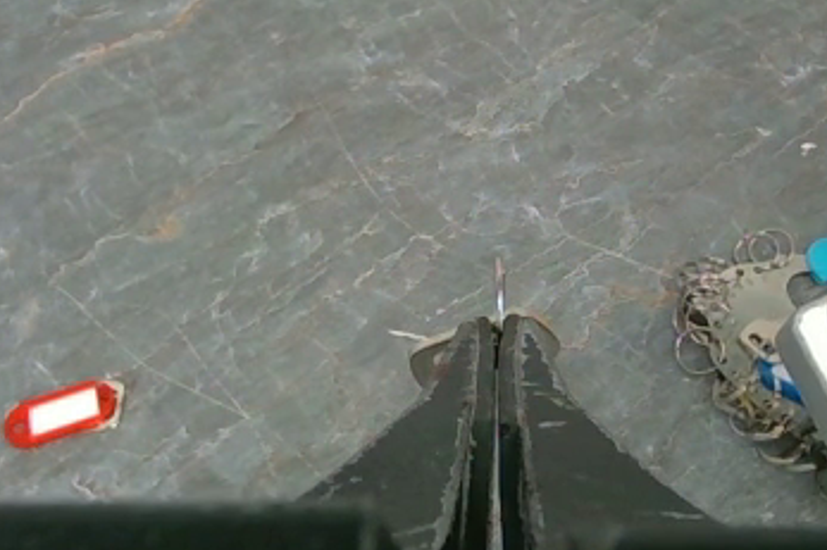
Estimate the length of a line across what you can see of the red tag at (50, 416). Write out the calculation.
Real size ≈ 5.3 cm
Edges: (3, 429), (123, 398)
Size in the image = √((123 − 3)² + (429 − 398)²) = 124 px
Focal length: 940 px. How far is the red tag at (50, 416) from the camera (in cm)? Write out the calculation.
Depth = focal length × real size / size in the image = 940 × 5.3 / 124 = 40.2 cm
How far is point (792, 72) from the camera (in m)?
0.555
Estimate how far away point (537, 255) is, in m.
0.476
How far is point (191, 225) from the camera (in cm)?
48.4
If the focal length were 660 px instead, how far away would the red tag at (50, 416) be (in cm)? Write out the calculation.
Depth = focal length × real size / size in the image = 660 × 5.3 / 124 = 28.2 cm
